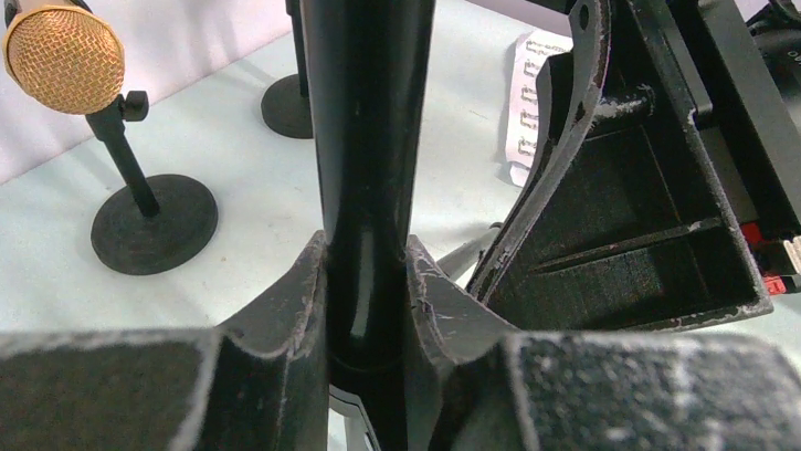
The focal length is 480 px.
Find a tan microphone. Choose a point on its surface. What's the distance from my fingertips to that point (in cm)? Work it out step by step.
Where the fingertips would meet: at (375, 245), depth ≈ 14.9 cm
Tan microphone: at (63, 50), depth ≈ 20.6 cm
Forward = object depth - fingertip depth = 20.6 - 14.9 = 5.7 cm
Right of the fingertips ≈ -13.7 cm
Down from the fingertips ≈ -7.8 cm
Total distance = √(forward² + right² + down²) = √(5.7² + (-13.7)² + (-7.8)²) = 16.8 cm
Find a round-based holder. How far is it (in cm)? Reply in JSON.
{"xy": [141, 245], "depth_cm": 42.0}
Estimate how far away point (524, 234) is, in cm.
13.2
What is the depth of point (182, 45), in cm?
58.0
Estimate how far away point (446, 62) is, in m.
0.652
